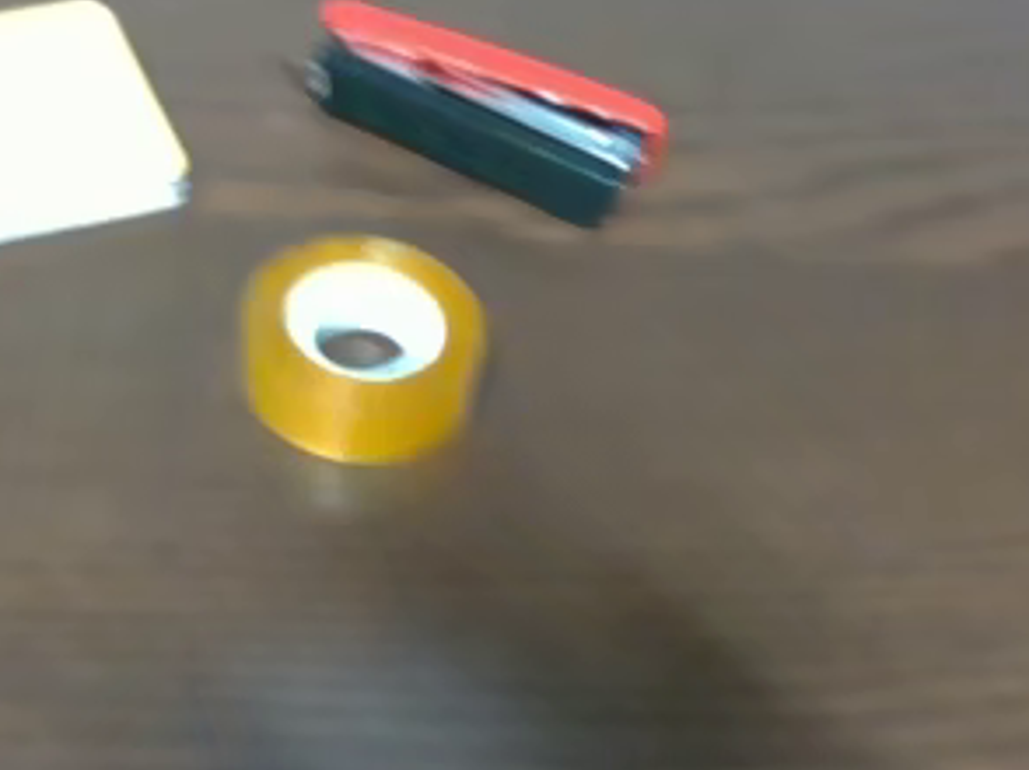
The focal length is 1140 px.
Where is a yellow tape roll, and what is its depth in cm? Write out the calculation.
Position in the image: (365, 323)
Edge pixels: (246, 350), (484, 350)
Size in pixels = 484 − 246 = 238 px
Actual size ≈ 5.3 cm
Depth = focal length × actual size ÷ size in pixels = 1140 × 5.3 ÷ 238 = 25.4 cm
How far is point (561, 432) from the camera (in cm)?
26.8
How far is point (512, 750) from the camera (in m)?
0.219
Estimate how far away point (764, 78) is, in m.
0.362
